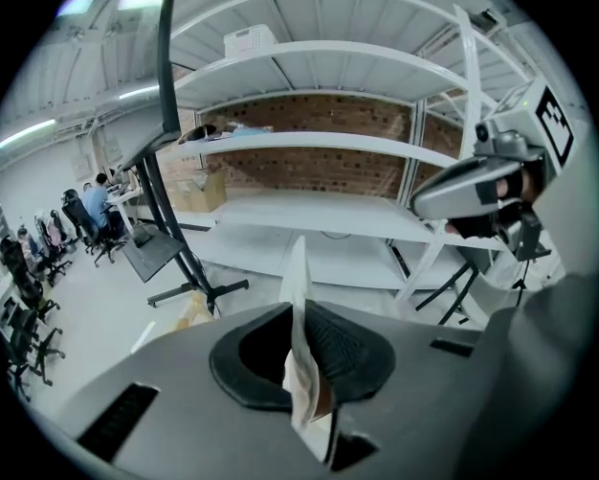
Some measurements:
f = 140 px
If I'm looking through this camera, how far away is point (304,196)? About 1081 mm.
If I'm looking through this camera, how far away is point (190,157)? About 1240 mm.
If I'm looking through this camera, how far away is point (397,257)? About 1235 mm.
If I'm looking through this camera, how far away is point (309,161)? About 1150 mm.
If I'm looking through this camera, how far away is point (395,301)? About 983 mm.
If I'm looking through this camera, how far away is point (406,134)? About 863 mm.
